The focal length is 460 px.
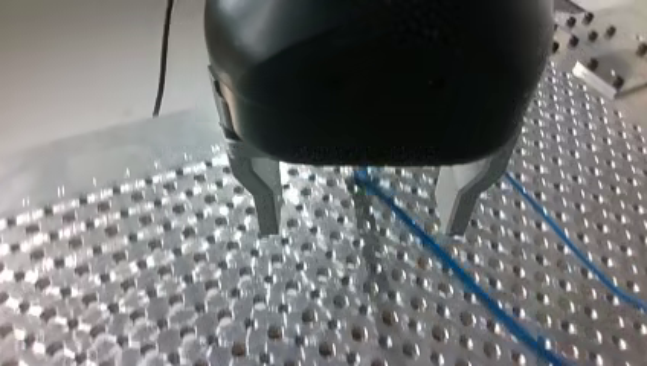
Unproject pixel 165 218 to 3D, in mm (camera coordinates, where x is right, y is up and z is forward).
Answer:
(-101, -13, 288)

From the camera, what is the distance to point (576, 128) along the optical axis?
387mm

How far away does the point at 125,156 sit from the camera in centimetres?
31.8

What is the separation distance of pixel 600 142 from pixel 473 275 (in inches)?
7.38

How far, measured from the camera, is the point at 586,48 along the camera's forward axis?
47.6cm

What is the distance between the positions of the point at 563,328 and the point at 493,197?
99mm

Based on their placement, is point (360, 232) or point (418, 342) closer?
point (418, 342)

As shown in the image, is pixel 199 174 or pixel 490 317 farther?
pixel 199 174

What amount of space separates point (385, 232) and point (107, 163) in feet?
0.625

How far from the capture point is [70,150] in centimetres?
31.7

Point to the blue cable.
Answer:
(466, 276)

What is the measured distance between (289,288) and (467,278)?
0.354 feet

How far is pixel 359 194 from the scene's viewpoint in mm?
316

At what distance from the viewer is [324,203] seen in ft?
1.010

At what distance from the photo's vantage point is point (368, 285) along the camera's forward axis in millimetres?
271

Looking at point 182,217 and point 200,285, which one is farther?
point 182,217

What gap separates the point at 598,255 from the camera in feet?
0.991

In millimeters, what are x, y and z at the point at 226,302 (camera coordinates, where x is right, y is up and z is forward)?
(-56, -58, 256)
